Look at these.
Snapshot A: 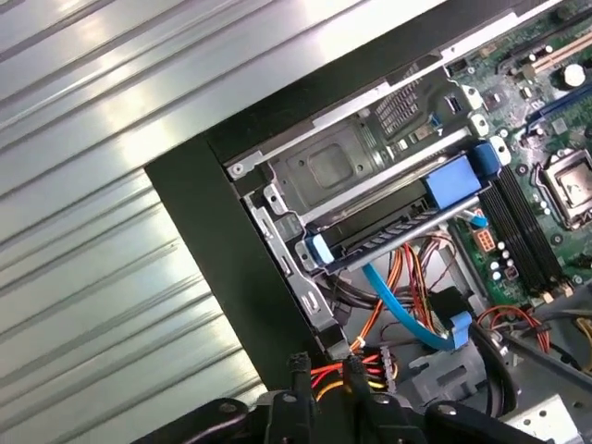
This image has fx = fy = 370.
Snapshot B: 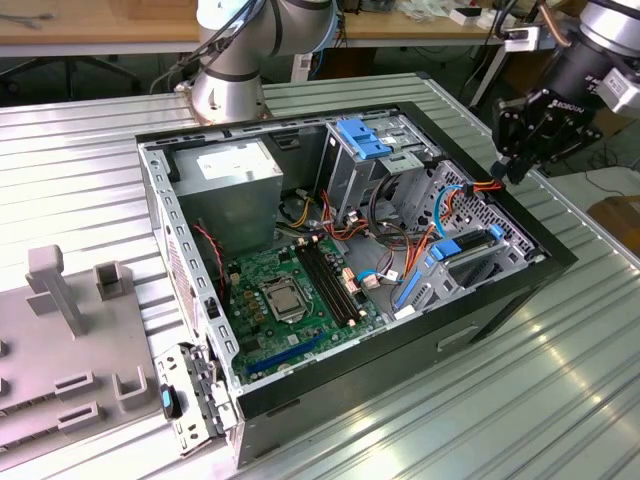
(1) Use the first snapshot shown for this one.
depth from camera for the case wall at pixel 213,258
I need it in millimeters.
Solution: 188 millimeters.
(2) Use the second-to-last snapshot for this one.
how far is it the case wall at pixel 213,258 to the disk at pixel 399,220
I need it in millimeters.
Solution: 105 millimeters.
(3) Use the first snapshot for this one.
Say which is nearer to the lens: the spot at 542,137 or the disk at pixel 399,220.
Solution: The disk at pixel 399,220.
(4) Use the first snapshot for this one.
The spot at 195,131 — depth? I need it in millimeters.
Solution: 359 millimeters.
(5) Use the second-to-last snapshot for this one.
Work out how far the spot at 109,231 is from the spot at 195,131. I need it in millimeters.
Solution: 131 millimeters.
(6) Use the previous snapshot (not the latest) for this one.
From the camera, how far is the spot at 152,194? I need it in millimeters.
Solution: 363 millimeters.
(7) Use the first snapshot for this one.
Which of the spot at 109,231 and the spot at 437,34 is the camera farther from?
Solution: The spot at 109,231.
